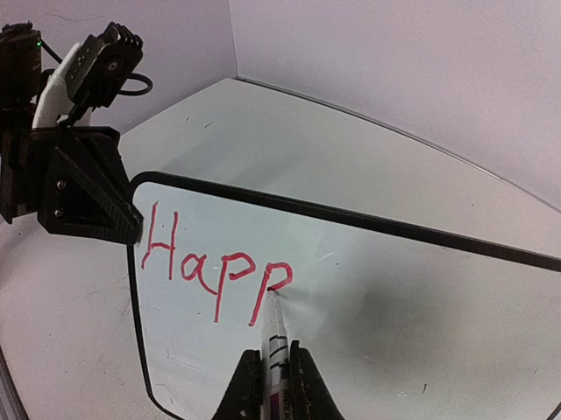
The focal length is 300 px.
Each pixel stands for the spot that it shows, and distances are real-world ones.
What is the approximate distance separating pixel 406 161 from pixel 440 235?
38.7cm

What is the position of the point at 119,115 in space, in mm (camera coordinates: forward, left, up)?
(577, 336, 207)

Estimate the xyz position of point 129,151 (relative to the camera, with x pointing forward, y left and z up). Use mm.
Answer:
(532, 280, 115)

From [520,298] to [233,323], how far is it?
14.7cm

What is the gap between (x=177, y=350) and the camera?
18.2 cm

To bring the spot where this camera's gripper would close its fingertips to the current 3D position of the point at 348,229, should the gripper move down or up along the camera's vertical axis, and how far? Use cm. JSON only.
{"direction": "up", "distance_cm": 4.3}

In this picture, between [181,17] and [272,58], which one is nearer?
[181,17]

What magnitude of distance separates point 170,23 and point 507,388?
0.761 metres

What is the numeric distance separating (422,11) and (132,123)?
620 millimetres

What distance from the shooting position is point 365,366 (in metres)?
0.135

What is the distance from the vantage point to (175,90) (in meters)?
0.658

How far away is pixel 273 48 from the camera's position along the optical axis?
0.638 m

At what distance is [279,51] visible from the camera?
63.3cm

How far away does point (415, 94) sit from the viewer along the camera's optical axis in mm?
484

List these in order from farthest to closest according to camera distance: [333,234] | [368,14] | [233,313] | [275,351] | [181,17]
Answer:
[181,17] > [368,14] > [233,313] > [333,234] > [275,351]

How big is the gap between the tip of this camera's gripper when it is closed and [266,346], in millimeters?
7

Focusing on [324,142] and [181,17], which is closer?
[324,142]

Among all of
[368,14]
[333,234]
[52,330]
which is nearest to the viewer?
[333,234]

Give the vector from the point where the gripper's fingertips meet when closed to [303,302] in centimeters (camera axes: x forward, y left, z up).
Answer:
(4.6, -1.2, 0.7)

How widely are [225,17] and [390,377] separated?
79.0 centimetres

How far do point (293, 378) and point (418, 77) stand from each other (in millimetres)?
542

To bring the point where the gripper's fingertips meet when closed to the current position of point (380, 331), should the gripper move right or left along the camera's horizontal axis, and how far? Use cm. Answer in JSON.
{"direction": "right", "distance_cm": 4.8}

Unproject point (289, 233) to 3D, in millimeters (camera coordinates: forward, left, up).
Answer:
(135, -7, -10)

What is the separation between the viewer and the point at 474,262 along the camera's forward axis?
108mm

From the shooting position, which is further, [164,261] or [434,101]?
[434,101]

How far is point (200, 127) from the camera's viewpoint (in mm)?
568

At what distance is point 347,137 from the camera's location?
0.511 m
